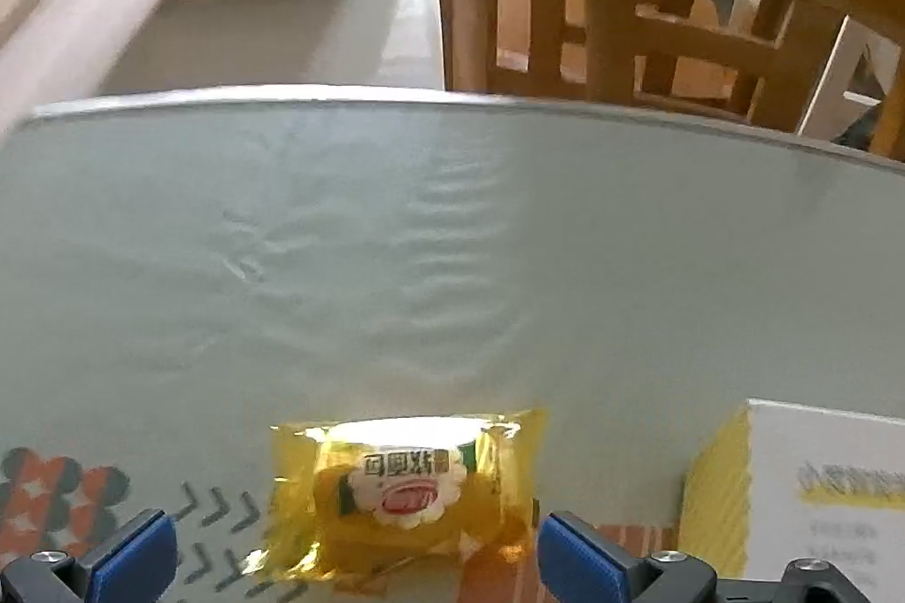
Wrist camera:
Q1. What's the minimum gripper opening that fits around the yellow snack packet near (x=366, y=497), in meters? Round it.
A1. 0.05 m

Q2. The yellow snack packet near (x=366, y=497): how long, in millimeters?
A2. 98 mm

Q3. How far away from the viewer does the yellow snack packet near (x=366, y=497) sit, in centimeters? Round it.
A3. 23 cm

